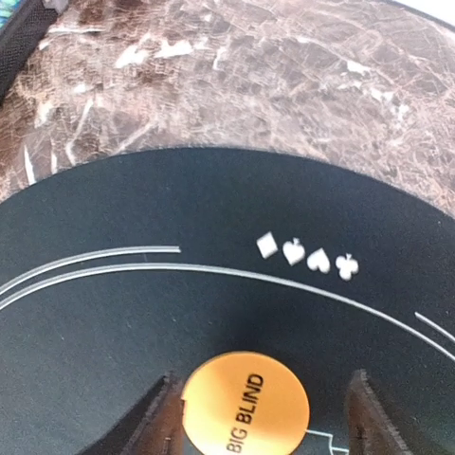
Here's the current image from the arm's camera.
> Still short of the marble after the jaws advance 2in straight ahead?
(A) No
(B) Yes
B
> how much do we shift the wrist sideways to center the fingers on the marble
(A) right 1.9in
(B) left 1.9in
A
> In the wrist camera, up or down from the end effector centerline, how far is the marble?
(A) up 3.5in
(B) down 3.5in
A
